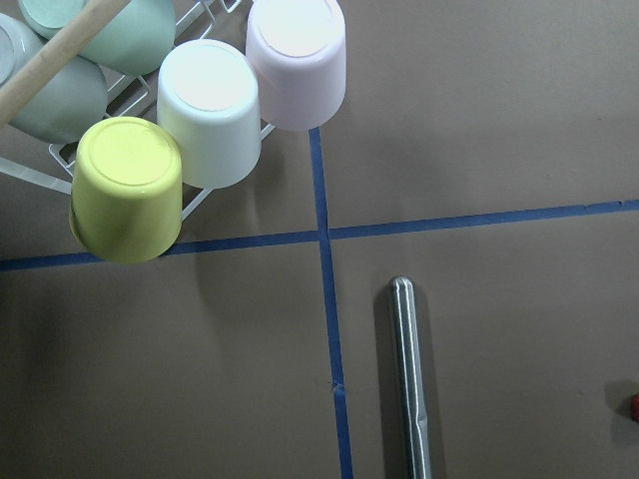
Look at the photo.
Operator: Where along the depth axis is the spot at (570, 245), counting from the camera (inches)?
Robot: 16.1
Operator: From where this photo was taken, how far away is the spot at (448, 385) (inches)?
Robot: 15.7
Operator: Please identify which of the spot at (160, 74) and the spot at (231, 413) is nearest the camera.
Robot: spot at (160, 74)
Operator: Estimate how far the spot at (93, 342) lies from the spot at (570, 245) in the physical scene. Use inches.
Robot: 16.8
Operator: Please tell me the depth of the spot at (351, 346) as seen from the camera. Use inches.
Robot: 15.9
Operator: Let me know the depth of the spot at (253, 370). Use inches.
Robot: 15.9
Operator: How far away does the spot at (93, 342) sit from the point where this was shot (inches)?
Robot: 16.1
